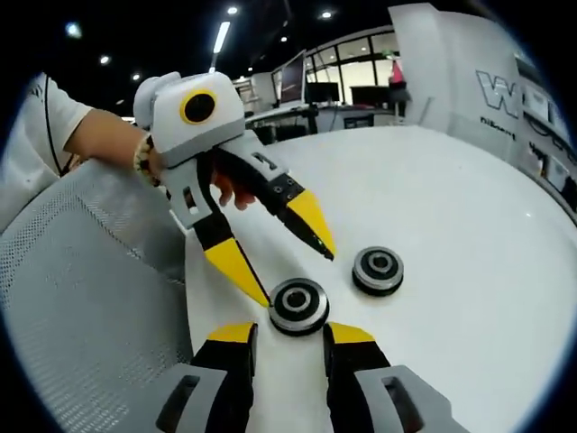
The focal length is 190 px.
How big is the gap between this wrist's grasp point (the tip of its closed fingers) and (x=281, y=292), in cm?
2.1

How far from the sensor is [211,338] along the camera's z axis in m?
0.08

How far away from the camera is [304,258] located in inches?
7.13

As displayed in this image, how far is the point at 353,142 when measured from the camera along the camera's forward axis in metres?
0.50

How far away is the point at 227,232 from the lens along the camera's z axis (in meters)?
0.12

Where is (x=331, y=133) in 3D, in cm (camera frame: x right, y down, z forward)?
(14.9, -35.2, 62.6)

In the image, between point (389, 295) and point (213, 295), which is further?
point (213, 295)

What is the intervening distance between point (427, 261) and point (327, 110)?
2085mm

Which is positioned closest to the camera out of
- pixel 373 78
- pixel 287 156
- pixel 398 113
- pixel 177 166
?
pixel 177 166

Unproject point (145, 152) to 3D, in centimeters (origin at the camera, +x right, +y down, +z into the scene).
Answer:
(-15.8, -8.5, 15.0)

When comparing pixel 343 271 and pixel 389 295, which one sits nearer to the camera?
pixel 389 295

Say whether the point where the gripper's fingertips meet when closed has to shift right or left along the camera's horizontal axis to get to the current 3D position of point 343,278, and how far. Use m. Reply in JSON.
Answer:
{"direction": "right", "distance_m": 0.042}

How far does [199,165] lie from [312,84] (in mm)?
2616

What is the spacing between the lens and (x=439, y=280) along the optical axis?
13.0 cm

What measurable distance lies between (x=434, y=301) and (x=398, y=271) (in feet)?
0.15

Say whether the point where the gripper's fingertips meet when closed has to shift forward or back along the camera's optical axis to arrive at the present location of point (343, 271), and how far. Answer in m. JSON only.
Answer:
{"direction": "forward", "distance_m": 0.035}

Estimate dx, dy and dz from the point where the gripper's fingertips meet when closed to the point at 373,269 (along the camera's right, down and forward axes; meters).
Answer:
(0.059, -0.032, 0.008)

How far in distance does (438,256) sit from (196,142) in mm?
242

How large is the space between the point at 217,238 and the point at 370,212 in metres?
0.18

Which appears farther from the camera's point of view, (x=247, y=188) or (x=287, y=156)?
(x=287, y=156)

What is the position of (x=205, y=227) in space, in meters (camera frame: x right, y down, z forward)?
(-0.055, -0.001, 0.115)

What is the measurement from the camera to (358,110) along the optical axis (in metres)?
1.68

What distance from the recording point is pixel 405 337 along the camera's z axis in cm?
10.2

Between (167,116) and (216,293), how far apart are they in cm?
15.3

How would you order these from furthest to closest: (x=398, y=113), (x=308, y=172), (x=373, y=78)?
(x=373, y=78)
(x=398, y=113)
(x=308, y=172)

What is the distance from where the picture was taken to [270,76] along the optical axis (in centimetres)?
369.6

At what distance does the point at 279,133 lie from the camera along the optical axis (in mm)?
2440
